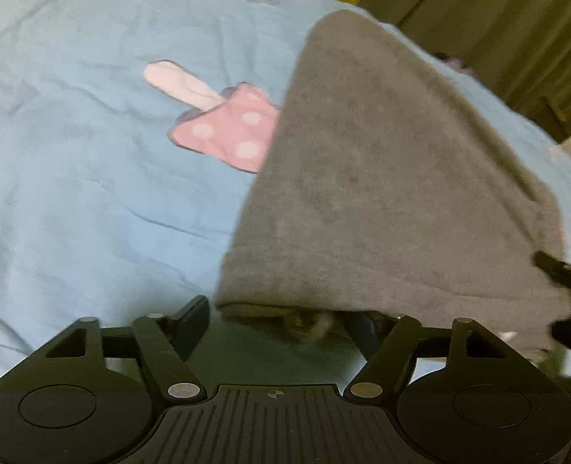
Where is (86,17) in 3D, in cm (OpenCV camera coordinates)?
(-22.2, -24.1, 22.8)

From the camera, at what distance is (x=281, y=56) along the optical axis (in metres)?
0.282

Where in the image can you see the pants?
(389, 184)

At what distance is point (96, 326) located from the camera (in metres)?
0.082

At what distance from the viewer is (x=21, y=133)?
15.7cm

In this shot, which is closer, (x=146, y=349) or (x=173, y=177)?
(x=146, y=349)

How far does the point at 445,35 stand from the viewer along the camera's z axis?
92.9 cm

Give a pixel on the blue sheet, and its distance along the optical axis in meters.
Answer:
(67,200), 0.155 meters

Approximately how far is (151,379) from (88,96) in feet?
0.744

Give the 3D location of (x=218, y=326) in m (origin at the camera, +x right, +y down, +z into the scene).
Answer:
(-0.036, 0.051, 0.158)

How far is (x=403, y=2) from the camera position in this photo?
2.812 feet

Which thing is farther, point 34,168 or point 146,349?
point 34,168

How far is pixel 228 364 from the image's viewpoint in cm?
15.1

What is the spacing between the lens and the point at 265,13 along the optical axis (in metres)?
0.316

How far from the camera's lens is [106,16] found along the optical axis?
0.237 metres

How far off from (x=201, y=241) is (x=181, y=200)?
30 millimetres

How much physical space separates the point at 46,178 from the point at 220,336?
0.152 metres

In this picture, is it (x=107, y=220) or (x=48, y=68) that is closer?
(x=107, y=220)

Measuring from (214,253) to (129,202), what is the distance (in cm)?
6.2
